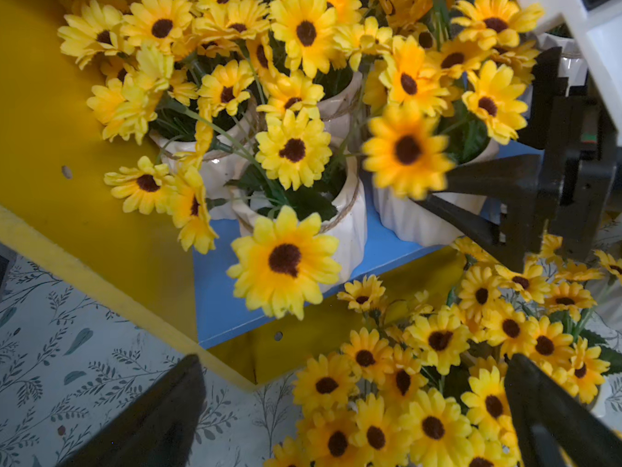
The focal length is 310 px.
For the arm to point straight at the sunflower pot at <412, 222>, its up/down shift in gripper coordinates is 0.034 m down.
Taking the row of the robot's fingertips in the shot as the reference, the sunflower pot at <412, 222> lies above it.
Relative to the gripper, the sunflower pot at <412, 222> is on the right.
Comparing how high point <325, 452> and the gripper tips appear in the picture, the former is lower.
